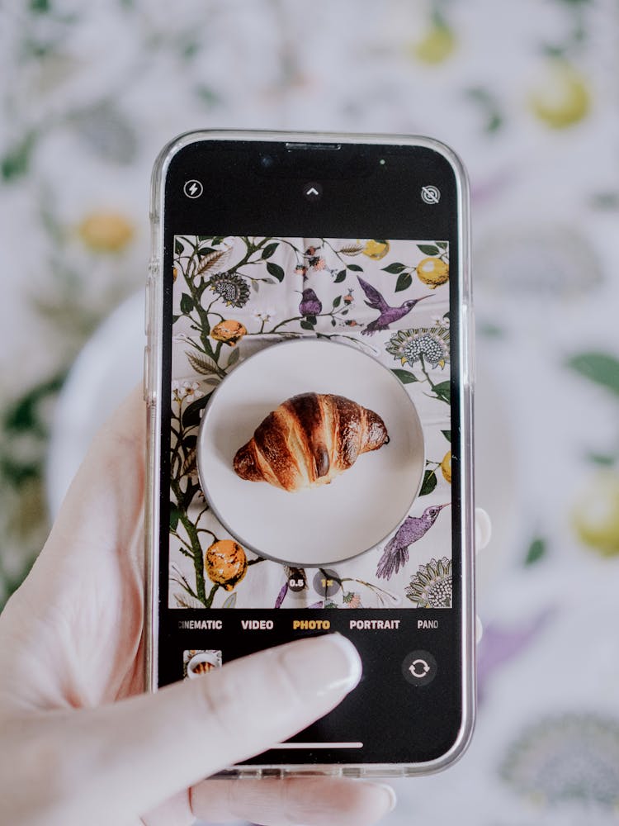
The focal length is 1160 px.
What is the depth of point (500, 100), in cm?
36.4
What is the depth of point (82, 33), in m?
0.36
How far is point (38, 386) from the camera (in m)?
0.35
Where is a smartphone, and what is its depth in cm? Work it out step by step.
Location: (318, 429)
Endpoints: (288, 136), (347, 771)
Size in the image = √((347 - 288)² + (771 - 136)²) = 638 px
Physical size ≈ 14.6 cm
Depth = focal length · physical size / size in the image = 1160 · 14.6 / 638 = 26.5 cm
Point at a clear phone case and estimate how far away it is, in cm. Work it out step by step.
Location: (465, 443)
Endpoints: (267, 135), (356, 775)
Size in the image = √((356 - 267)² + (775 - 135)²) = 646 px
Physical size ≈ 14.9 cm
Depth = focal length · physical size / size in the image = 1160 · 14.9 / 646 = 26.8 cm
